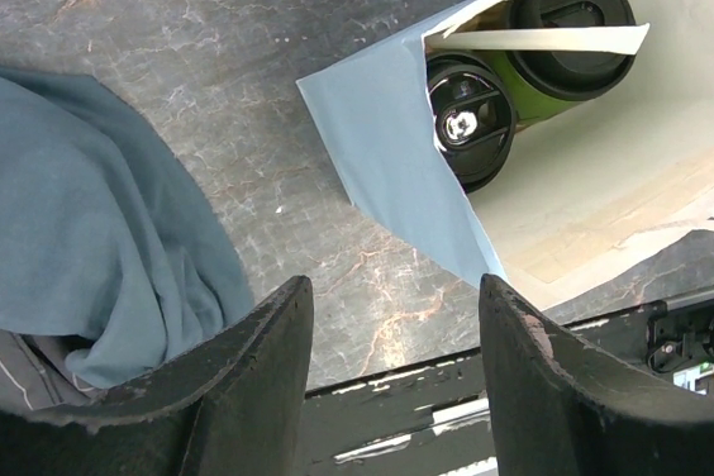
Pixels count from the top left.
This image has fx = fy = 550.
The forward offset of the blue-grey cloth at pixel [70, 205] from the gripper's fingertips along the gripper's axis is 11.7 cm.
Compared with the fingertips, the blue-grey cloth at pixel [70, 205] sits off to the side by 18.1 cm to the left.
